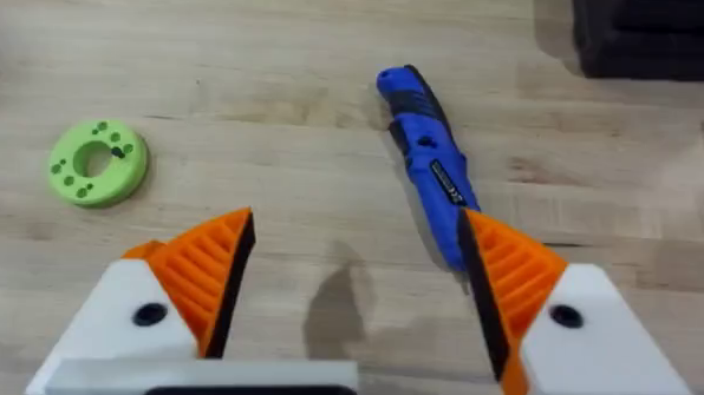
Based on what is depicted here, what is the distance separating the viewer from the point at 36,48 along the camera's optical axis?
47.9cm

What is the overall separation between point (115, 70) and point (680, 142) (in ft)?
1.93

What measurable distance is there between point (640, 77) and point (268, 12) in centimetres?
40.2

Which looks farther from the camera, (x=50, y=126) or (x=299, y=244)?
(x=50, y=126)

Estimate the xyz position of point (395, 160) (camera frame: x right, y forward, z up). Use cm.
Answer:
(4.2, 42.6, 3.6)

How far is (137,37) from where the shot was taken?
481mm

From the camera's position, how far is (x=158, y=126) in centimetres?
44.5

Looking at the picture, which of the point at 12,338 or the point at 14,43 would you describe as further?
the point at 14,43

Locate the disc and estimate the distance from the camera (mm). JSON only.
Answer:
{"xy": [96, 163], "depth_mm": 430}

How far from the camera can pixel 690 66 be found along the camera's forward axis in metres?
0.42

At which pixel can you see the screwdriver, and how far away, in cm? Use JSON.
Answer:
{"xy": [430, 159], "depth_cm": 38.1}

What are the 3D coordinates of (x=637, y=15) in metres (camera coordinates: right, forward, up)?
(0.251, 0.378, 0.160)

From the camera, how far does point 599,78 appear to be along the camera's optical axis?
17.54 inches

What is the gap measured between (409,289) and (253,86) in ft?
0.86

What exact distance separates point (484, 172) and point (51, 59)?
48.0cm

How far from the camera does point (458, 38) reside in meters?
0.47

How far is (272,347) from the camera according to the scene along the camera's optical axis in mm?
376

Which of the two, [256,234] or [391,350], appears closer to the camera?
[391,350]

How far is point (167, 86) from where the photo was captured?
1.507ft
